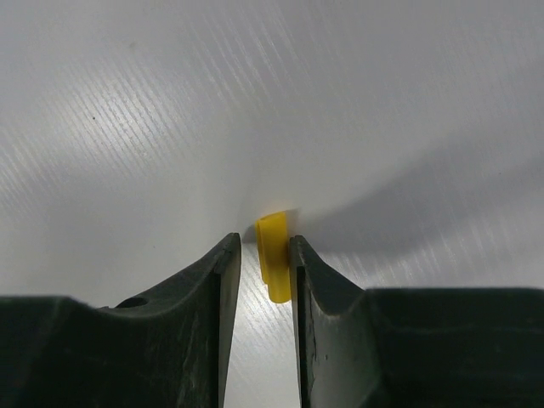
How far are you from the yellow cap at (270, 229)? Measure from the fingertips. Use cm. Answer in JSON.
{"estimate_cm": 0.6}
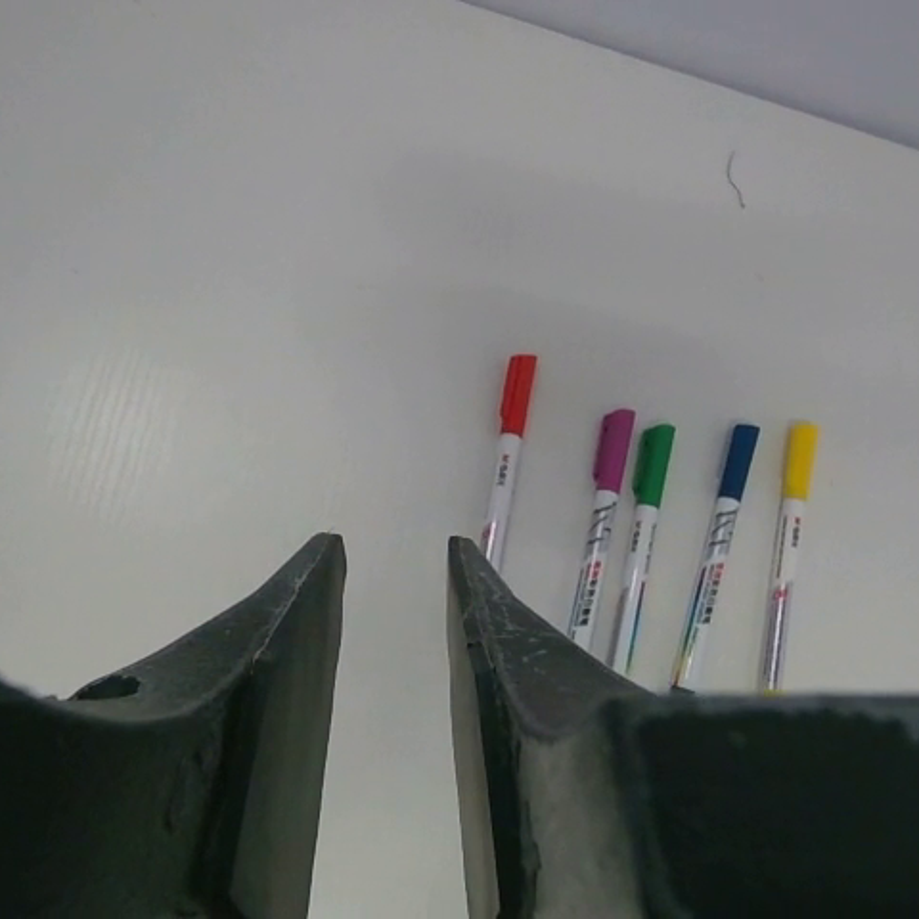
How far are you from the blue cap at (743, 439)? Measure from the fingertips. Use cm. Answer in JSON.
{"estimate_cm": 27.0}
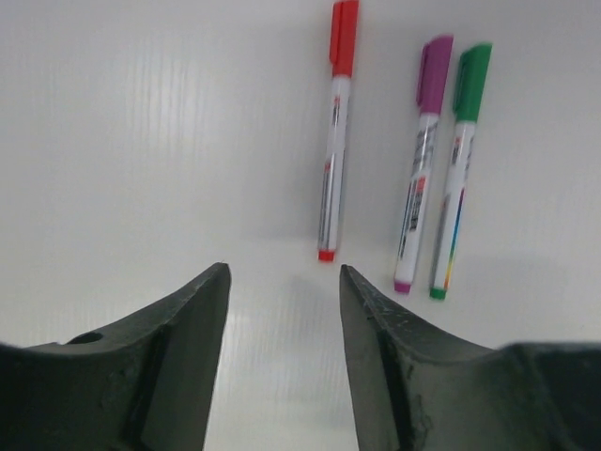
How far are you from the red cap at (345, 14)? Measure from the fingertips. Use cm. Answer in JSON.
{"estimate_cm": 14.0}
